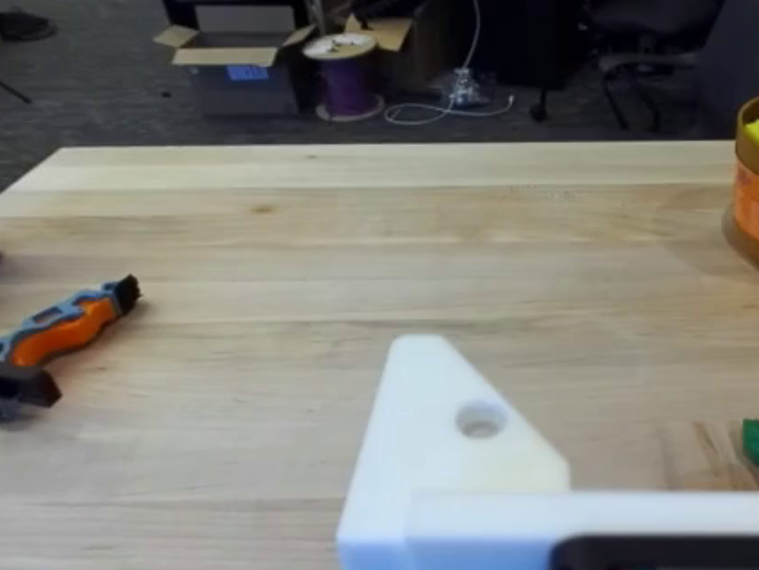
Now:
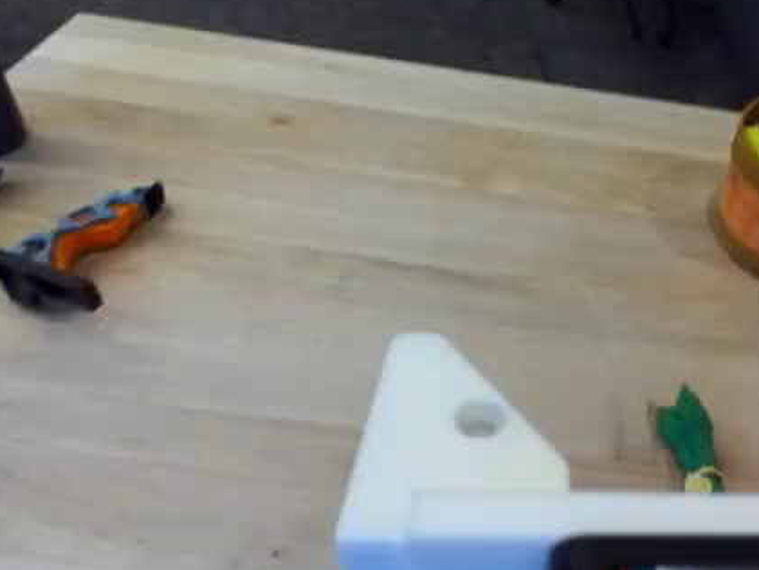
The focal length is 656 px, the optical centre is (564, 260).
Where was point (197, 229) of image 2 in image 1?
[174, 320]
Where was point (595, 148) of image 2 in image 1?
[594, 189]
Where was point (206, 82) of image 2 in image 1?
[188, 186]
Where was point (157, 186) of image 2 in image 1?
[130, 279]
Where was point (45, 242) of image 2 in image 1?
[4, 345]
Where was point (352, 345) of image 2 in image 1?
[348, 411]
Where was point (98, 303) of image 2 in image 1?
[56, 396]
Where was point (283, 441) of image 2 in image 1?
[271, 525]
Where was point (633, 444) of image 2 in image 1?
[688, 472]
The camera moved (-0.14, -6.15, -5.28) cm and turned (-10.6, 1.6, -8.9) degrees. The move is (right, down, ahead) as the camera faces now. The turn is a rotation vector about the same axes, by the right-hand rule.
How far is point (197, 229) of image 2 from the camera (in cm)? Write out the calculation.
Match in image 1: (174, 320)
Lens distortion: small
Corrected for the turn = (174, 320) rotated by (10.6, -1.6, 8.9) degrees = (150, 134)
Shift in y = 134 − 229 = -95 px
Pixels from centre = 134 − 260 = -126 px
Depth = (focal length × move down − pixels from centre × move ahead) / shift = (656 × (-6.15) − (-126) × (-5.28)) / (-95) = (-4034.4 − 665.28) / (-95) = -4699.68 / (-95) = 49.5 cm
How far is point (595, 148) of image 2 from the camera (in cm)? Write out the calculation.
Match in image 1: (594, 189)
Lens distortion: small
Corrected for the turn = (594, 189) rotated by (10.6, -1.6, 8.9) degrees = (597, 67)
Shift in y = 67 − 148 = -81 px
Pixels from centre = 67 − 260 = -193 px
Depth = (focal length × move down − pixels from centre × move ahead) / shift = (656 × (-6.15) − (-193) × (-5.28)) / (-81) = (-4034.4 − 1019.04) / (-81) = -5053.44 / (-81) = 62.4 cm
